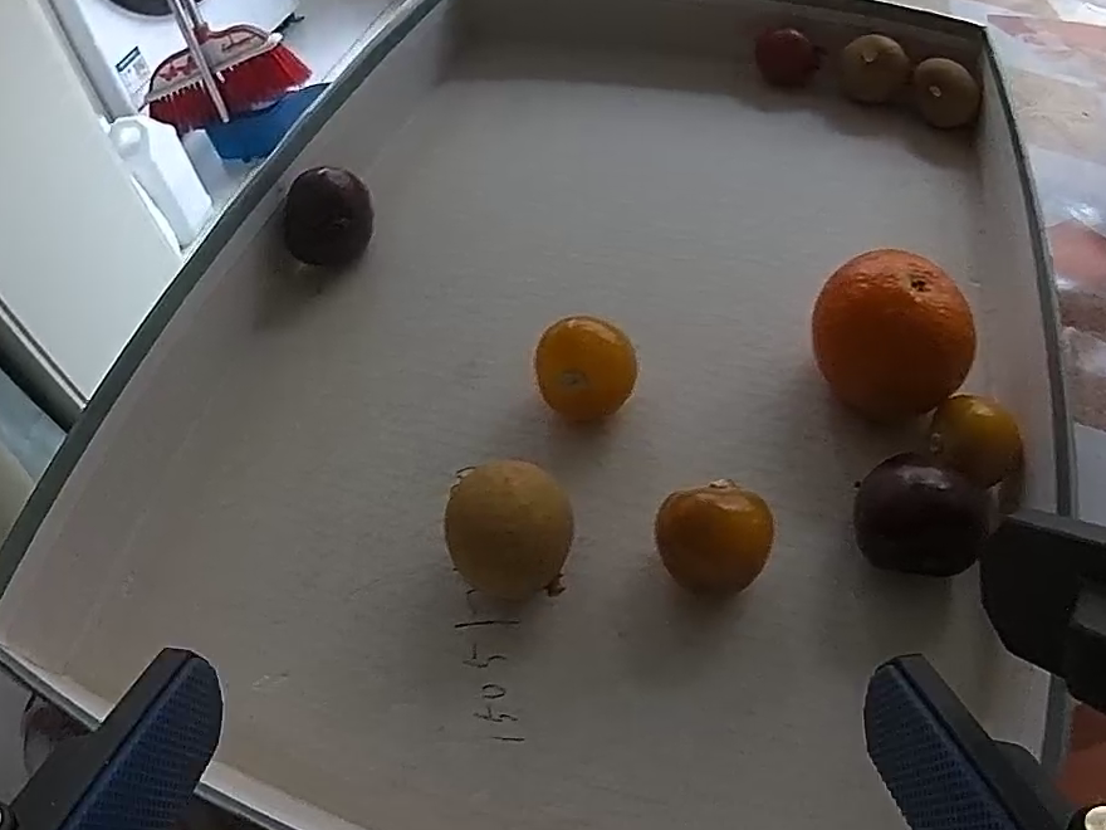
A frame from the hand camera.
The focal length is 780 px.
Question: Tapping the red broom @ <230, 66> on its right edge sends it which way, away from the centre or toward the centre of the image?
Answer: Away from the centre.

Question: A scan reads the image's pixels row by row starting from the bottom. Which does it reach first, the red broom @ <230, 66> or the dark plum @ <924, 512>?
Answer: The dark plum.

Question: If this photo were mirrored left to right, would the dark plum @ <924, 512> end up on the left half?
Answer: Yes.

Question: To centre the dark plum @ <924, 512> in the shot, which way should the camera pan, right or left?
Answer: Right.

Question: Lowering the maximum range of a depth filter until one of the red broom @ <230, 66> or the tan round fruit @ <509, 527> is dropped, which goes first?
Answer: The red broom.

